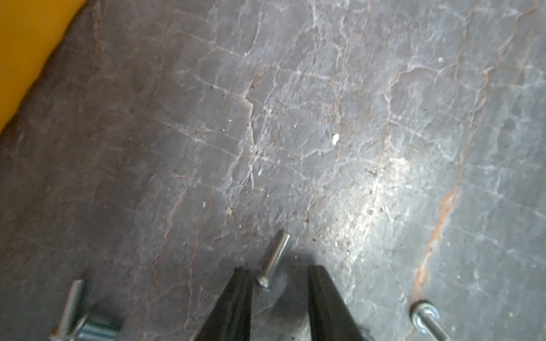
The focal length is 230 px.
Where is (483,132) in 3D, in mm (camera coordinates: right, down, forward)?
(90, -15, 96)

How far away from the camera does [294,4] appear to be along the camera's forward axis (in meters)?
0.088

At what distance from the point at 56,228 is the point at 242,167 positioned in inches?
3.08

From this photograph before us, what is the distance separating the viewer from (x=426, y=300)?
10.3 centimetres

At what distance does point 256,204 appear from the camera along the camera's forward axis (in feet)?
0.317

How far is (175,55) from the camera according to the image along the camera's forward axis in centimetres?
8.9

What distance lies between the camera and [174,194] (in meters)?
0.095

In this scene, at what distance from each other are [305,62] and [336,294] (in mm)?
81

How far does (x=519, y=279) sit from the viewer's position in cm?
10.3

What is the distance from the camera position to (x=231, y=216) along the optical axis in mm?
97

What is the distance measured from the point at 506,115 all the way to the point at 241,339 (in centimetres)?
13.5

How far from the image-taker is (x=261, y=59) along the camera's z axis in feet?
0.296

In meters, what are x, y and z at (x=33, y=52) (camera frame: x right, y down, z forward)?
(-0.082, -0.038, 0.077)

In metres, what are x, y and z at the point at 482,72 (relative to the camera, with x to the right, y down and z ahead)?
(0.089, -0.039, 0.093)

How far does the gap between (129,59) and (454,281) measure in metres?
0.162

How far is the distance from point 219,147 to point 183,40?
4.3 cm

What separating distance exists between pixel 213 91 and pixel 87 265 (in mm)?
84

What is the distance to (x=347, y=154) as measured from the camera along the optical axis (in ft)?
0.312
